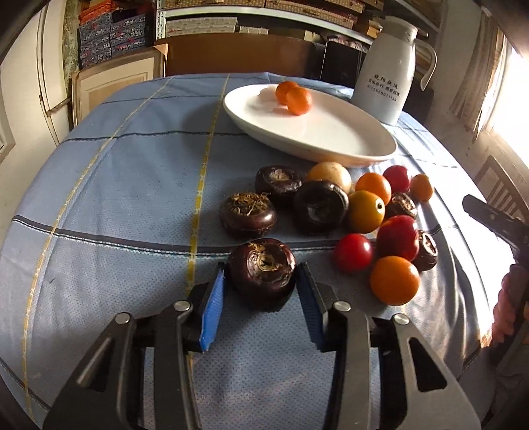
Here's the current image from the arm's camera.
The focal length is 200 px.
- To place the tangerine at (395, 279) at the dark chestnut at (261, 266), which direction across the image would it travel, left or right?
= left
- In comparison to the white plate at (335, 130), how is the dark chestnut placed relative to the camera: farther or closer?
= closer
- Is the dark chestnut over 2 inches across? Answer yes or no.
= no
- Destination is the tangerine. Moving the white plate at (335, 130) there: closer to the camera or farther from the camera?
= closer
